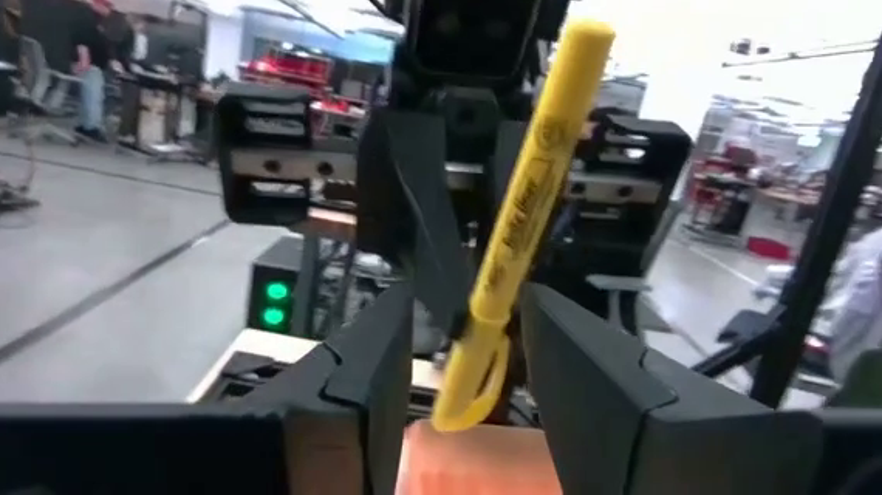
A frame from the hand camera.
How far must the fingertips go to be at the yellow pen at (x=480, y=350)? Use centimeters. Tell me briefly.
I'd put it at 3 cm.
